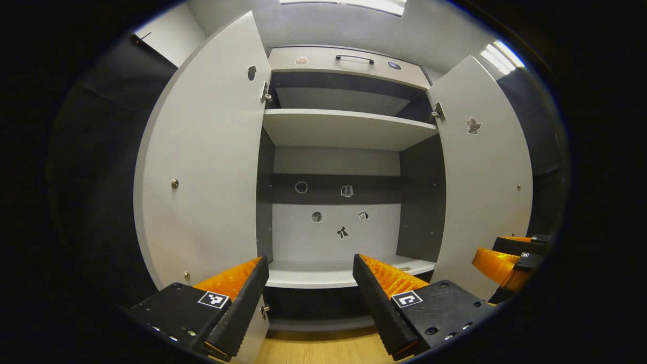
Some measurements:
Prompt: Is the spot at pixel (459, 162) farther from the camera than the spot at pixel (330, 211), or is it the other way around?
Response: the spot at pixel (330, 211)

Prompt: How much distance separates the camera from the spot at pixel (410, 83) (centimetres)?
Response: 30.8 cm

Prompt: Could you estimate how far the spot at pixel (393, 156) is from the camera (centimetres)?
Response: 57.4 cm

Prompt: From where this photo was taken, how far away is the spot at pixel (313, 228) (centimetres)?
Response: 53.2 cm

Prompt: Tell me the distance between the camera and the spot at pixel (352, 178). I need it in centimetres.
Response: 55.9 cm

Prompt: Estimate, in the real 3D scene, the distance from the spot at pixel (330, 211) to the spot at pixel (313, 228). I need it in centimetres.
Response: 8.4 cm

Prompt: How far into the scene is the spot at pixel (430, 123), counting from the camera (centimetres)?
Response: 35.6 cm

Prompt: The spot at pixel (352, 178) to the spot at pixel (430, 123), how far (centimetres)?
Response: 31.3 cm

